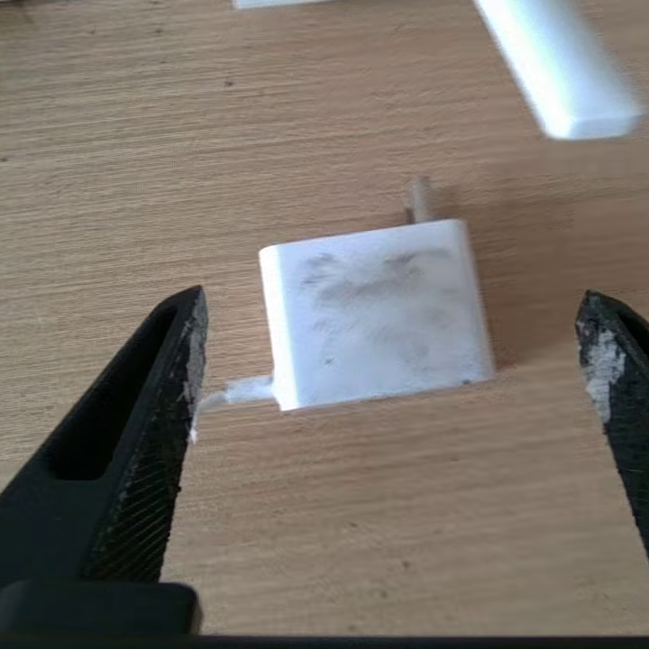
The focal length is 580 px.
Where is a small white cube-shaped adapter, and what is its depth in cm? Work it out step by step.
Pixel: (377, 327)
Edge pixels: (270, 330), (480, 298)
Size in the image = √((480 − 270)² + (330 − 298)²) = 212 px
Real size ≈ 5.9 cm
Depth = focal length × real size ÷ size in the image = 580 × 5.9 ÷ 212 = 16.1 cm
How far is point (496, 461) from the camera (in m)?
0.195
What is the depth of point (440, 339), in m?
0.160
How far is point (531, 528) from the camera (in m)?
0.191
